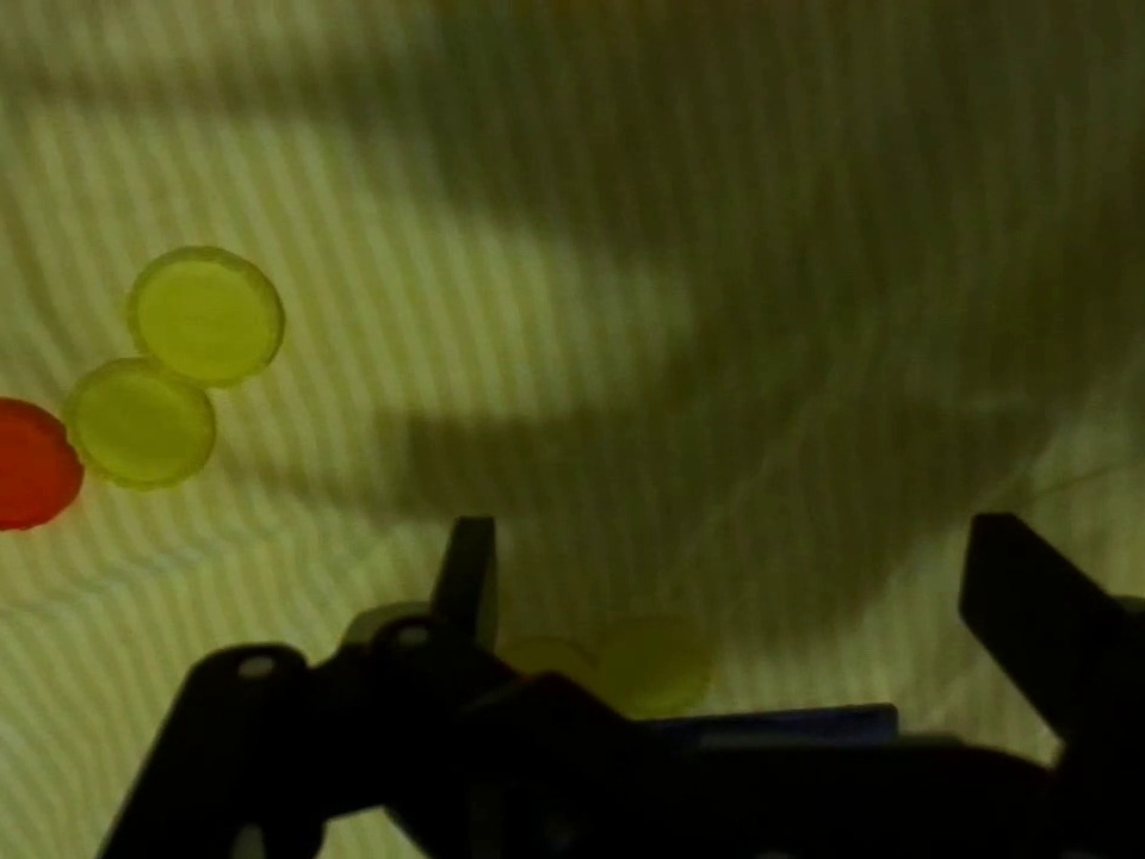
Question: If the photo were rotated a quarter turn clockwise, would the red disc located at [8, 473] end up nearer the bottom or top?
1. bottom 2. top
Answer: 2

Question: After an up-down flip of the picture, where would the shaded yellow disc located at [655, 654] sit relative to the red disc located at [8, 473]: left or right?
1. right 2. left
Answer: 1

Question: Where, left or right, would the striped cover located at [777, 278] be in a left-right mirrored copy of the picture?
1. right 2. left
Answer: 2

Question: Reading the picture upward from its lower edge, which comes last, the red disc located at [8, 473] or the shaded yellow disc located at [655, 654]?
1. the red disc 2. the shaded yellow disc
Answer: 1

